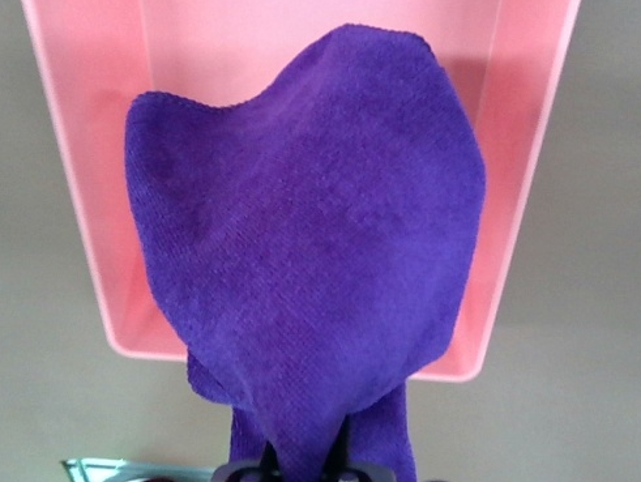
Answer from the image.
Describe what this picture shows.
A gripper holds a purple cloth above a pink plastic bin on a plain grey surface, with part of a teal object at the bottom edge.
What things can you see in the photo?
A purple cloth, a pink bin, part of a black gripper, and the edge of a teal object on a grey surface.
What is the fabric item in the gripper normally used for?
Wiping and cleaning surfaces
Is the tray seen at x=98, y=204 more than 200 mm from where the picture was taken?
yes
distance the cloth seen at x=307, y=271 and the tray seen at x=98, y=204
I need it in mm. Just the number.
194
